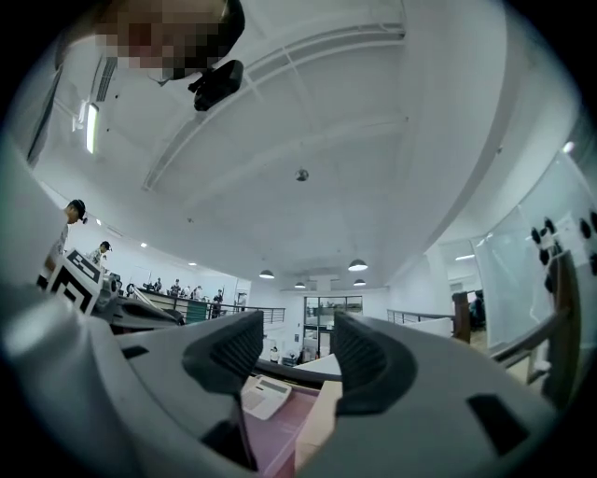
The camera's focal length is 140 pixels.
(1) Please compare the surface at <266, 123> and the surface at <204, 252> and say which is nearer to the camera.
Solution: the surface at <266, 123>
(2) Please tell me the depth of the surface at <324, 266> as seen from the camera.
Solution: 6.66 metres
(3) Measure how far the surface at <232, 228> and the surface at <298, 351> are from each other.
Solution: 7.46 metres
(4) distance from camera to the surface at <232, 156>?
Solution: 2.33 metres
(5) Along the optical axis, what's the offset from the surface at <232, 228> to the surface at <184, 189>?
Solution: -1.61 metres
